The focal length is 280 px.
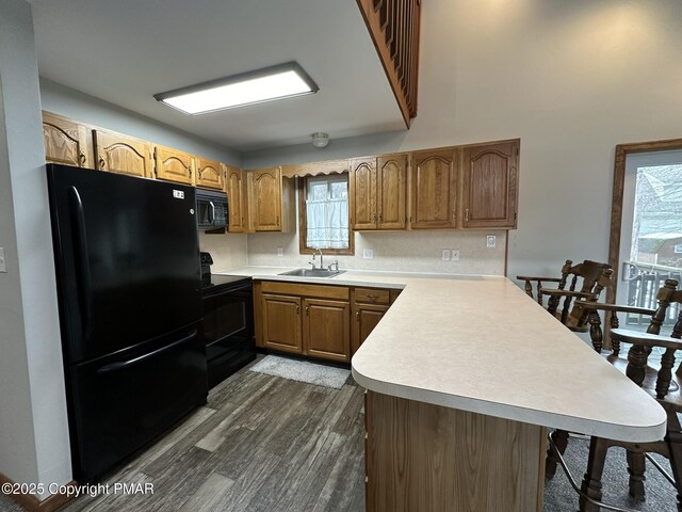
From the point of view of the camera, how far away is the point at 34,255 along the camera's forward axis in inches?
53.1

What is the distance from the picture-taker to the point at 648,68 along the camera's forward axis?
2.41m

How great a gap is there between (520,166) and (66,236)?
350 centimetres

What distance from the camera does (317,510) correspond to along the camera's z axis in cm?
139

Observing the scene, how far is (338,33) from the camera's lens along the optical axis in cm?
152

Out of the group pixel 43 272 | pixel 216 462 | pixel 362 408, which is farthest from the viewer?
pixel 362 408

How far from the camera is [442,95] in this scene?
2.88m

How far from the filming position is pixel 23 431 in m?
1.40

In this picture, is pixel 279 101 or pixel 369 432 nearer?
pixel 369 432

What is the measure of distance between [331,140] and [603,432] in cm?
320

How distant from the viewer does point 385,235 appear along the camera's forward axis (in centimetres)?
315

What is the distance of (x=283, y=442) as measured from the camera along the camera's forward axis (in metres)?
1.86

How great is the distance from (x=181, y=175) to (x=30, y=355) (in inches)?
70.3

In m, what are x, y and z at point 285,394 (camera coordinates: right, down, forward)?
(-0.47, 1.17, 2.41)

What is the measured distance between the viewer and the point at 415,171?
8.71 ft

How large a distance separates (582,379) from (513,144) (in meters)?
2.14

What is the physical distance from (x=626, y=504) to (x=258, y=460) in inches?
75.8

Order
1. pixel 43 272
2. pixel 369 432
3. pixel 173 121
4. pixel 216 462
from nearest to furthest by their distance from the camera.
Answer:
pixel 369 432 → pixel 43 272 → pixel 216 462 → pixel 173 121

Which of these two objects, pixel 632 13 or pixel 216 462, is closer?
pixel 216 462

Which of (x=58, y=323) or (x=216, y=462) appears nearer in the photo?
(x=58, y=323)

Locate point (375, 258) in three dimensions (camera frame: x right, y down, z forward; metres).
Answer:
(0.39, 0.03, 3.22)

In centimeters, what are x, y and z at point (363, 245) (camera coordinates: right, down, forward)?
(26, -12, 326)

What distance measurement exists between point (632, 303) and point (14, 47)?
182 inches
